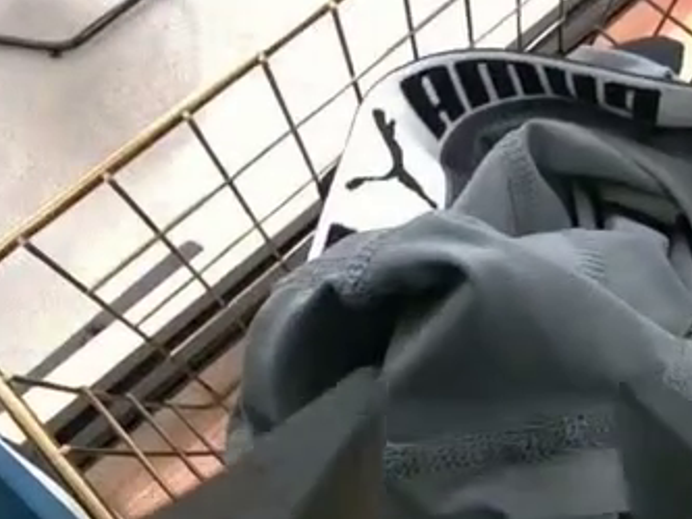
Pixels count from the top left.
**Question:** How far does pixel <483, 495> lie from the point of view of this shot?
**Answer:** 0.150 meters

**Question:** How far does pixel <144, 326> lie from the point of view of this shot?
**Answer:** 0.296 meters

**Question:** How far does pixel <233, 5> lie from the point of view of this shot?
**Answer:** 1.482 meters

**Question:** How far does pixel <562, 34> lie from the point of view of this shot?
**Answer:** 0.324 meters

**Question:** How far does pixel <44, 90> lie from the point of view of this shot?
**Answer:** 1.458 meters

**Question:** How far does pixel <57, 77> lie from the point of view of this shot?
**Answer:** 1.467 meters

